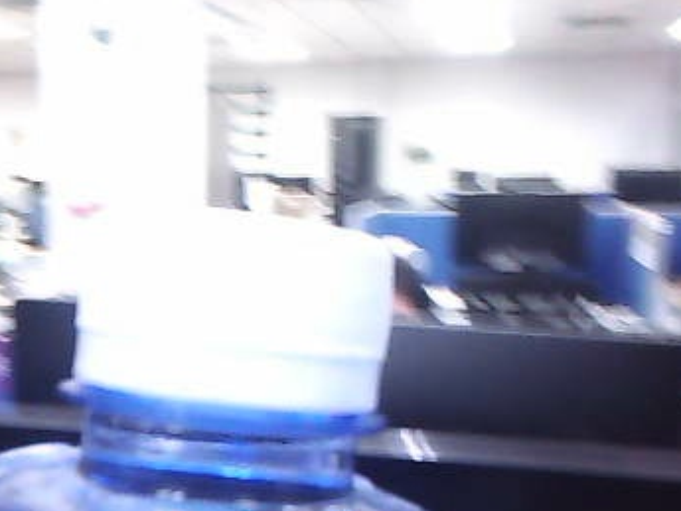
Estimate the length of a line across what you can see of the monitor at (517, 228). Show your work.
True span ≈ 46.7 cm
Opposite edges: (458, 228), (583, 228)
Span in the image = 583 - 458 = 125 px
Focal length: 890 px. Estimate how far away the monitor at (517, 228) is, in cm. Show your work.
Depth = focal length · true span / span in the image = 890 · 46.7 / 125 = 332.5 cm
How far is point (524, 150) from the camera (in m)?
6.58
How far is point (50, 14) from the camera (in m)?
4.73
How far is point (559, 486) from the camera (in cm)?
48.9
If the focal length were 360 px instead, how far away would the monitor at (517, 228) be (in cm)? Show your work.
Depth = focal length · true span / span in the image = 360 · 46.7 / 125 = 134.5 cm
